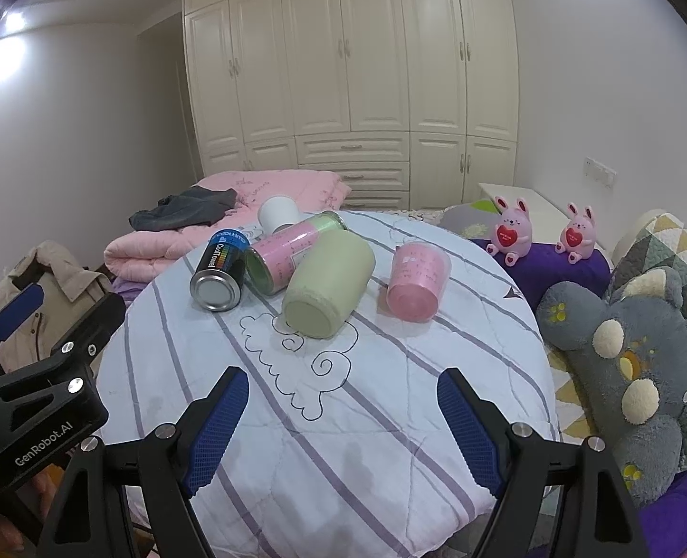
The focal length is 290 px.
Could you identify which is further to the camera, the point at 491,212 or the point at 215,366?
the point at 491,212

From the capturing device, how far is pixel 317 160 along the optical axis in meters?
1.967

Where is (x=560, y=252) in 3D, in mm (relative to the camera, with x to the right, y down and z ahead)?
(605, -84, 652)

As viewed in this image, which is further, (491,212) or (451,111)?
(451,111)

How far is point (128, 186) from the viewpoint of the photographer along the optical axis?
7.696 feet

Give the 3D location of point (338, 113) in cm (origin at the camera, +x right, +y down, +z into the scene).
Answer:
(-3.5, -112.1, 176.2)

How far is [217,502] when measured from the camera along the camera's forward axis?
14.7 cm

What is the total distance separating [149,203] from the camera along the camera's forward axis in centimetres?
268.7

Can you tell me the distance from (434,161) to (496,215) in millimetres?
867

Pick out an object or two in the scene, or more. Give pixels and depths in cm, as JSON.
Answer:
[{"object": "striped quilt", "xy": [347, 421], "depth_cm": 20.7}, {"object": "cream wardrobe", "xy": [347, 65], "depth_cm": 155.5}, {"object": "pale green cup", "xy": [328, 284], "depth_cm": 27.2}]

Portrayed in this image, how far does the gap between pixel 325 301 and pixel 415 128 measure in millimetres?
1890

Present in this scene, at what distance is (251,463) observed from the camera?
0.581 ft

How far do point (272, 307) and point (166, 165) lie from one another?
352.1cm

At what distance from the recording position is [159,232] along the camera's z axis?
3.176 feet

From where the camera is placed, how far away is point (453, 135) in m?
1.734

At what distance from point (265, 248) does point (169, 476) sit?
11.78 inches

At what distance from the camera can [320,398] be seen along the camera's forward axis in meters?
0.228

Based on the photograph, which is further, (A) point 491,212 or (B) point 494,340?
(A) point 491,212
